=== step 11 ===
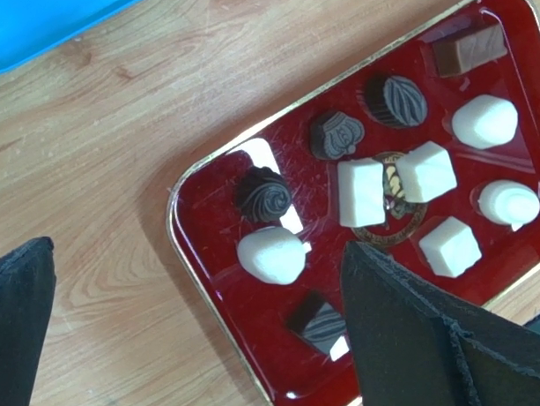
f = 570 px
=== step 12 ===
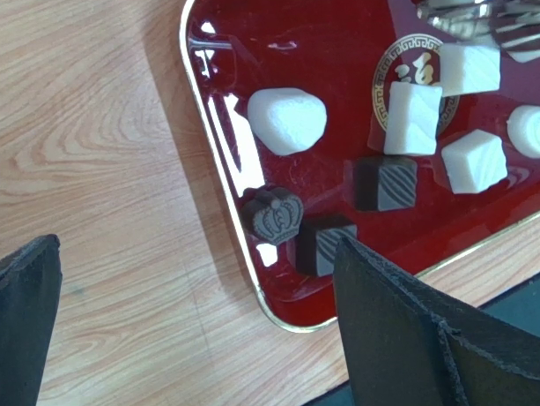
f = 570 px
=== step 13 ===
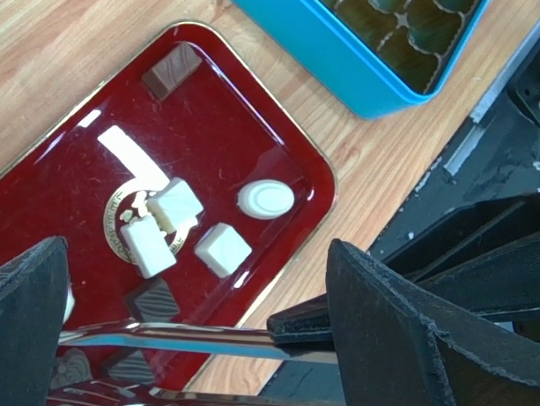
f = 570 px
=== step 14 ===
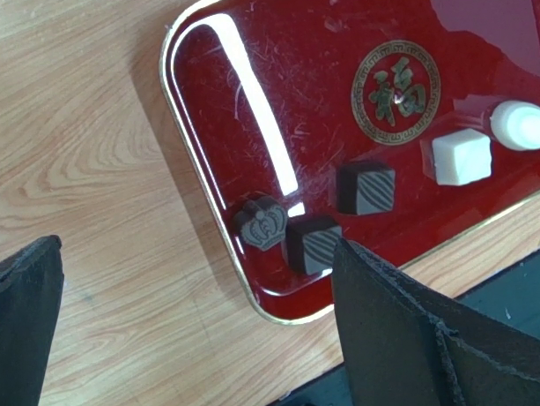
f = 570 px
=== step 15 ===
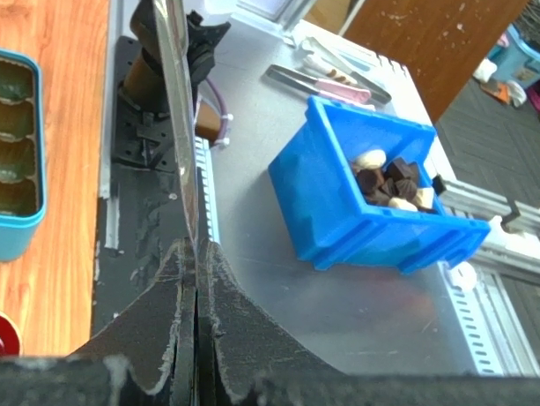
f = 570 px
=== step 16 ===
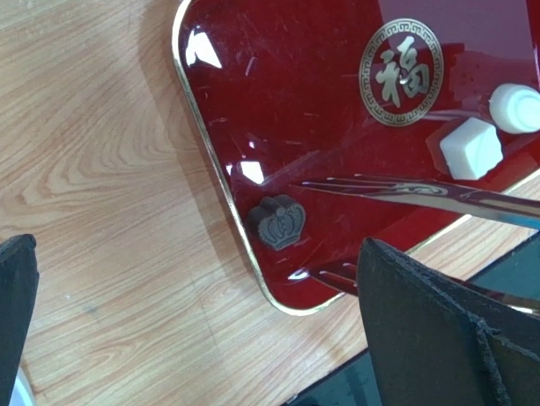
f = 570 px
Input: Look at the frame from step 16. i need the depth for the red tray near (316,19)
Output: 27 cm.
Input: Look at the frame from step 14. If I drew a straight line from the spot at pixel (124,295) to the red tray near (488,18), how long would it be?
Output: 25 cm.
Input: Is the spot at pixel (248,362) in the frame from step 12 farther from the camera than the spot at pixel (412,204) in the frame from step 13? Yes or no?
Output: No.
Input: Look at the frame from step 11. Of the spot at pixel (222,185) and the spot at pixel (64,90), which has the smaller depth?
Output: The spot at pixel (64,90).
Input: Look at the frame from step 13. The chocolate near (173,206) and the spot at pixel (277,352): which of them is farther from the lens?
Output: The chocolate near (173,206).
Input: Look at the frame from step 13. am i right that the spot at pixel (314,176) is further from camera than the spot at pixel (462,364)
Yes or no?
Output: Yes.
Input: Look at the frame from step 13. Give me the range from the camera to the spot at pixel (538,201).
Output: 17 cm.
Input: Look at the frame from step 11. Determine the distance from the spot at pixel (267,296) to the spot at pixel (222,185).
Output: 7 cm.
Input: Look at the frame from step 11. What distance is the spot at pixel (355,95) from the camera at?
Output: 32 cm.
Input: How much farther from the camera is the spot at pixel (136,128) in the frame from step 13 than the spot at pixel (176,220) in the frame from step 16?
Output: 9 cm.
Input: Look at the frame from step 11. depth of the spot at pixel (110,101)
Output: 27 cm.
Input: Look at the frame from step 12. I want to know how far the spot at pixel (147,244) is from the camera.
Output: 25 cm.
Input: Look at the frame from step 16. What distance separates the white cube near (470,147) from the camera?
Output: 32 cm.
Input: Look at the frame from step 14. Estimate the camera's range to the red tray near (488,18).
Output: 33 cm.
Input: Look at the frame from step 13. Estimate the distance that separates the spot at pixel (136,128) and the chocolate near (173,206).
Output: 6 cm.
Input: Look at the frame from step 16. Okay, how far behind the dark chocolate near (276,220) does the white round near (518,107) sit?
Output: 6 cm.
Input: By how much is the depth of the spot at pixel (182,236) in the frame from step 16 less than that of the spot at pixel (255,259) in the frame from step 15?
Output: 33 cm.
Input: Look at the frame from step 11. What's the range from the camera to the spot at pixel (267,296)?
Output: 32 cm.
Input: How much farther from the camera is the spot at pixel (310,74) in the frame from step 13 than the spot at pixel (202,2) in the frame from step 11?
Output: 15 cm.
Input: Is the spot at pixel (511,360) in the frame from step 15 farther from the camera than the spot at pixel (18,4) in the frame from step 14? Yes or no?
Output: Yes.
